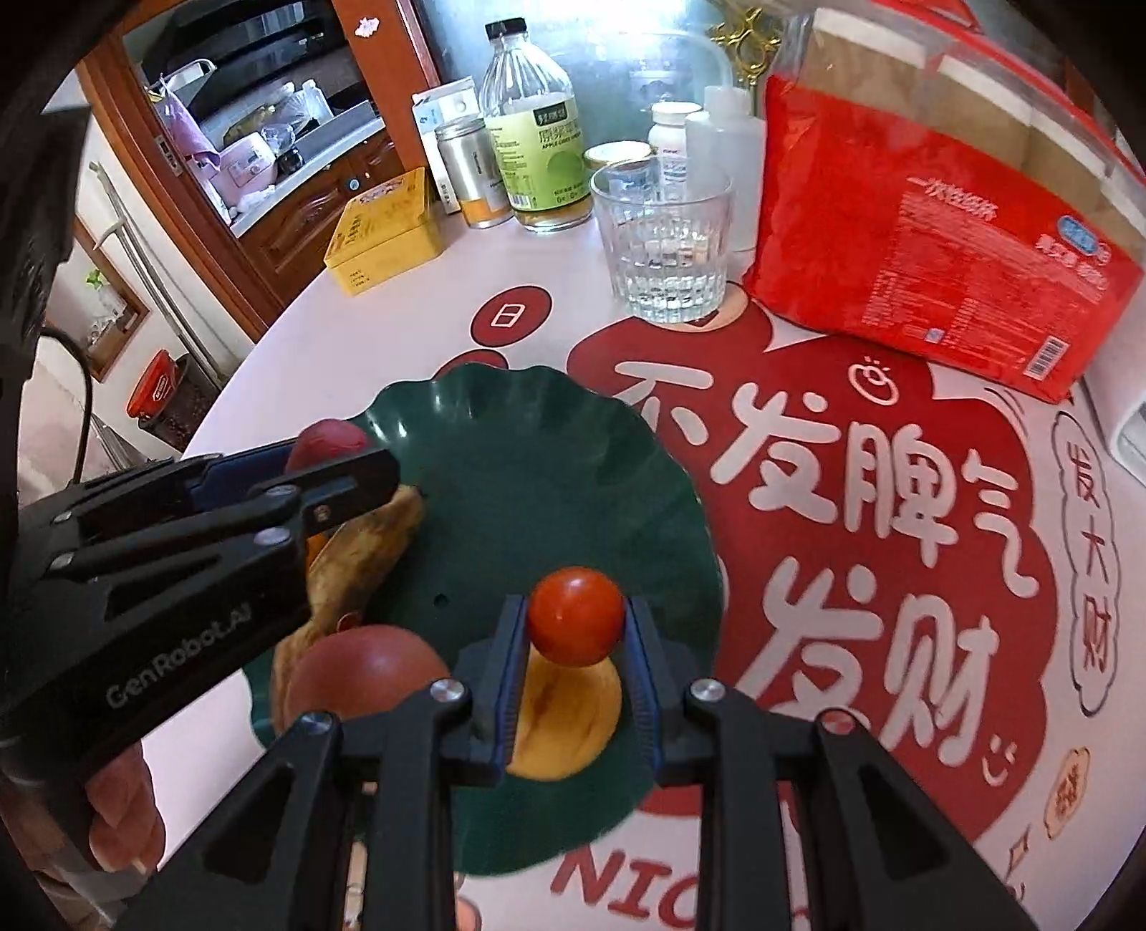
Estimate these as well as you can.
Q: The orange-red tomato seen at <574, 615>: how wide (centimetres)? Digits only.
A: 2.6
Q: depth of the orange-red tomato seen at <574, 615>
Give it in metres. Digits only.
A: 0.110
